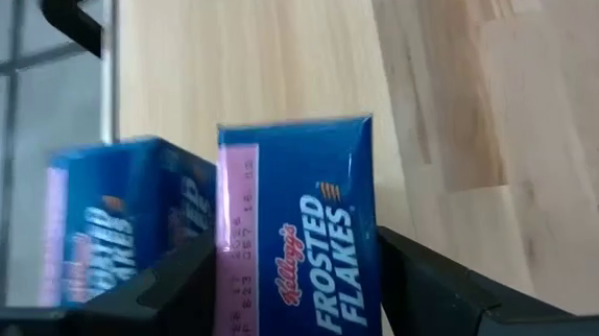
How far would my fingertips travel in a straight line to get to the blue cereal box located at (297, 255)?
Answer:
around 2.8 centimeters
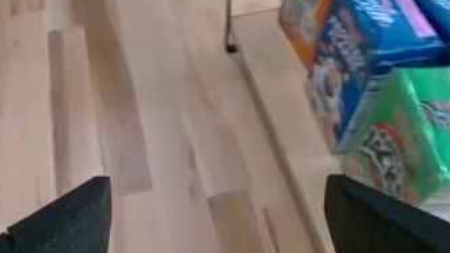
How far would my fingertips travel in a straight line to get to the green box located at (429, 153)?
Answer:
around 16.4 centimeters
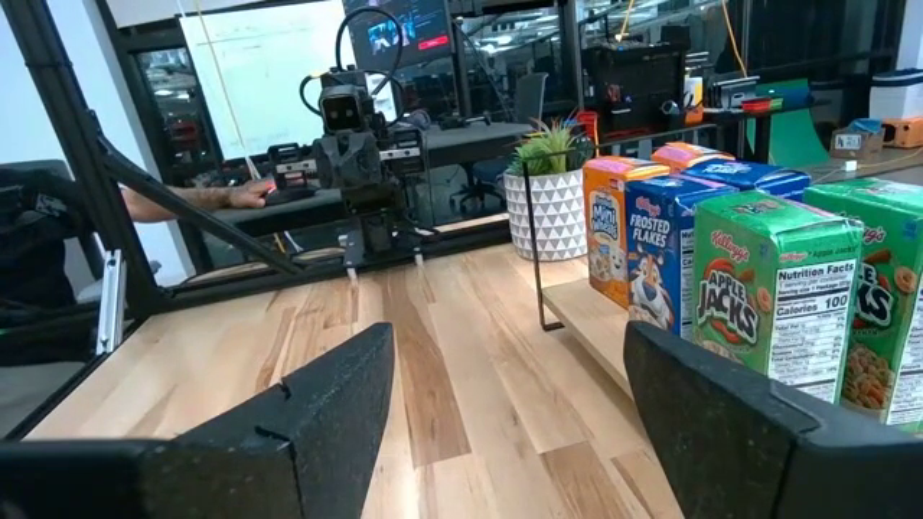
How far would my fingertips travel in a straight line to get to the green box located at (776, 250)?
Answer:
around 16.3 centimeters
